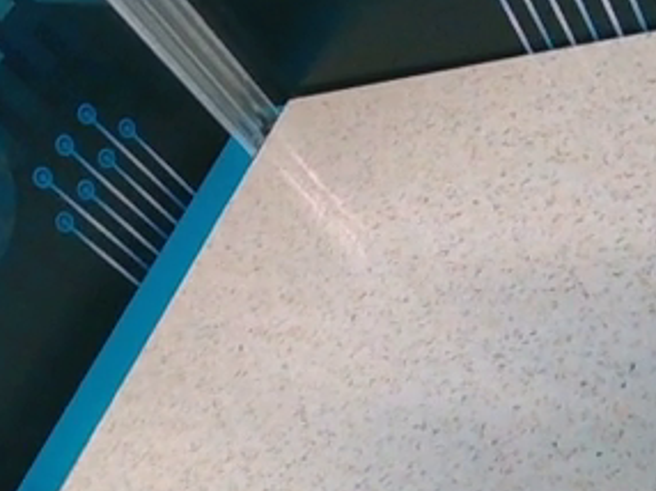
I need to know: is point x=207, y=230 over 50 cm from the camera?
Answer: yes
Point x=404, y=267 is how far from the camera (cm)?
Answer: 63.2
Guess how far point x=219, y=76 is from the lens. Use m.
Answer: 0.896
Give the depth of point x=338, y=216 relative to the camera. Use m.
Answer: 0.719
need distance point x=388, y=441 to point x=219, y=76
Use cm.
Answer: 47.9
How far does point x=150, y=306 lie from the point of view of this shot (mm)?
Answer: 814
